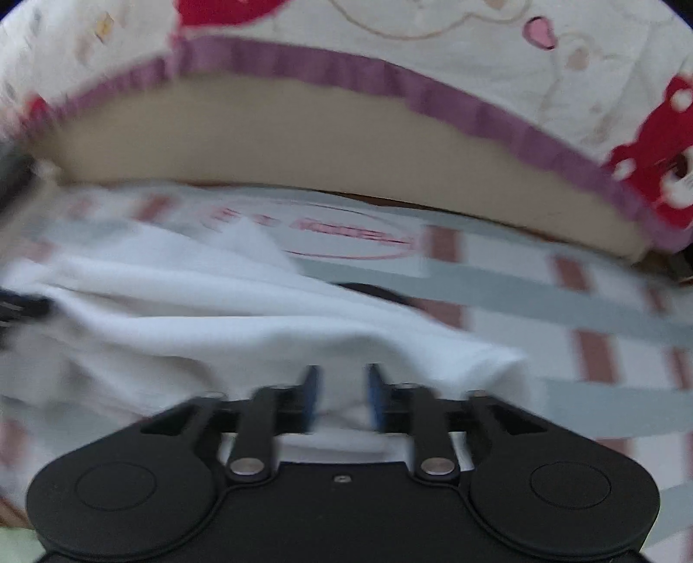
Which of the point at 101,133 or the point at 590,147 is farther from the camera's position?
the point at 101,133

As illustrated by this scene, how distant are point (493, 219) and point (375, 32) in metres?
0.296

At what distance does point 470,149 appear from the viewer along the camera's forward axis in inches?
13.70

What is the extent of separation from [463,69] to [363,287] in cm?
26.5

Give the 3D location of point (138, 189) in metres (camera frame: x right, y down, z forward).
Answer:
(-0.347, -0.194, 0.457)

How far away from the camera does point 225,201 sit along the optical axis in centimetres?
42.4

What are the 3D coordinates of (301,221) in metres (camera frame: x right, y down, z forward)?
(-0.048, -0.101, 0.400)

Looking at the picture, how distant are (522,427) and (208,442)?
0.080 metres

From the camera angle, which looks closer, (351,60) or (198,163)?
(351,60)

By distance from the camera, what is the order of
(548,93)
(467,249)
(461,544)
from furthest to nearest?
1. (467,249)
2. (548,93)
3. (461,544)

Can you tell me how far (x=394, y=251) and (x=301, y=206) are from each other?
14.5 centimetres

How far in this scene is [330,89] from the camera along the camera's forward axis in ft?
1.067

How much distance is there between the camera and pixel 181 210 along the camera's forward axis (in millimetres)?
407

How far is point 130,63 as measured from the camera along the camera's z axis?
0.293m

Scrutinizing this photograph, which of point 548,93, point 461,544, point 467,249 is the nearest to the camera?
point 461,544

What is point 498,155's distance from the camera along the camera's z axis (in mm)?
342

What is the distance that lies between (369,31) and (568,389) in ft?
1.400

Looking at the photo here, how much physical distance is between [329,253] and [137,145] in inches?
15.37

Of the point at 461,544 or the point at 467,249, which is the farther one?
the point at 467,249

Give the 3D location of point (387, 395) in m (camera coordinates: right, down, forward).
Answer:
(0.015, 0.029, 0.098)

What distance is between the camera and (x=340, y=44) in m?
0.272

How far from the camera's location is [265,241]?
35.8cm

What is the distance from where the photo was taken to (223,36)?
0.823ft
